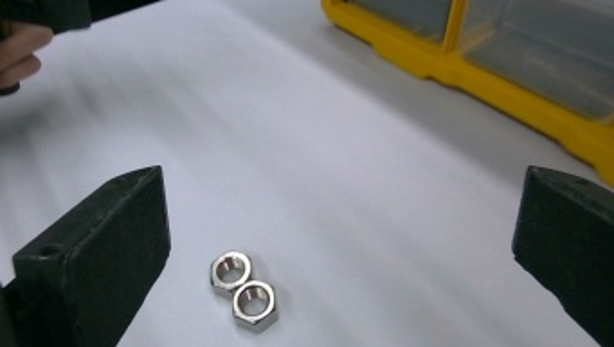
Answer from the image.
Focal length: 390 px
As for the spot at pixel 528,40 and the spot at pixel 22,322, the farther away is the spot at pixel 528,40.
Of the spot at pixel 350,168 and the spot at pixel 607,8, the camera is farther from the spot at pixel 350,168.
In the real scene, the spot at pixel 254,195 and the spot at pixel 460,205 are separated by 12.2 cm, point to point.
The spot at pixel 589,232 has a depth from the camera of 7.5 cm.
In camera coordinates, the spot at pixel 254,195 has a depth of 24.3 cm.
The distance separating the spot at pixel 589,232 and the spot at pixel 350,168 is roughly 18.0 cm.
